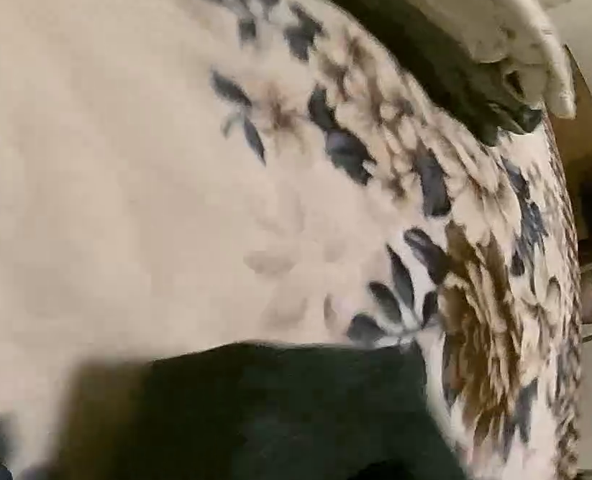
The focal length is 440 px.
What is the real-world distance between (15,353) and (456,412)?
223 millimetres

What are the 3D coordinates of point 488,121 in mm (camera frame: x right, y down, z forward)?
(166, -107, 344)

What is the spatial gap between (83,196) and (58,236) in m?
0.015

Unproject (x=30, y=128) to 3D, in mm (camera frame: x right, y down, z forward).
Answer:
(-80, -40, 118)

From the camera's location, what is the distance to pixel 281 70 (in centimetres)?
19.9

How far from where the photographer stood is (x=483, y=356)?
261 mm

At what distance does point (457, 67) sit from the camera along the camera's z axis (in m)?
0.308

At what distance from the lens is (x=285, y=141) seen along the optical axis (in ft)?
0.610

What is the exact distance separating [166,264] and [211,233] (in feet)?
0.068

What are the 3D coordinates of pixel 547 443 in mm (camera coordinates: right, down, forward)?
(252, 170, 341)

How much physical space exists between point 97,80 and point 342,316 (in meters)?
0.130

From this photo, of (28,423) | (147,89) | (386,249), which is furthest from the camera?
(386,249)

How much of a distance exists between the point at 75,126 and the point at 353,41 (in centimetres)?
18.6

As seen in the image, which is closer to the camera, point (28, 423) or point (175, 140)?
point (28, 423)

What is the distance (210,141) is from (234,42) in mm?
60

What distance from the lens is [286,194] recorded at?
0.177m

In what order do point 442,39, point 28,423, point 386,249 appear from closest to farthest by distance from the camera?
point 28,423, point 386,249, point 442,39

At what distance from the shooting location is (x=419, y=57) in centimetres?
30.0

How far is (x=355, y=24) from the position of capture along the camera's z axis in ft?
0.867

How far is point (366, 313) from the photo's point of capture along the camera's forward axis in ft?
0.624

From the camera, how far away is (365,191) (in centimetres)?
21.3

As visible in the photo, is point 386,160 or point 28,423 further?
point 386,160
